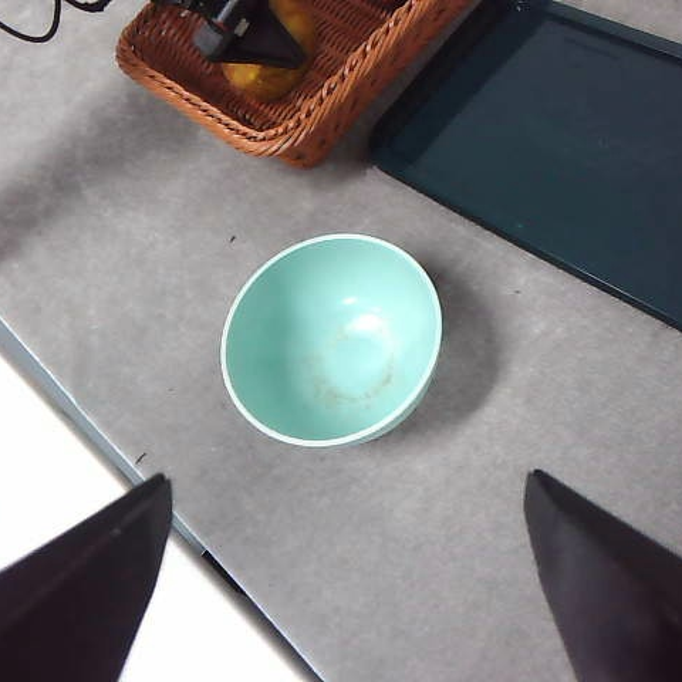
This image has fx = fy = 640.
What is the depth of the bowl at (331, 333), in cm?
35.0
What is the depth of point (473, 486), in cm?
33.7
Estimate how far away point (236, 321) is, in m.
0.35
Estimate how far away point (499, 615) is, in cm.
31.1
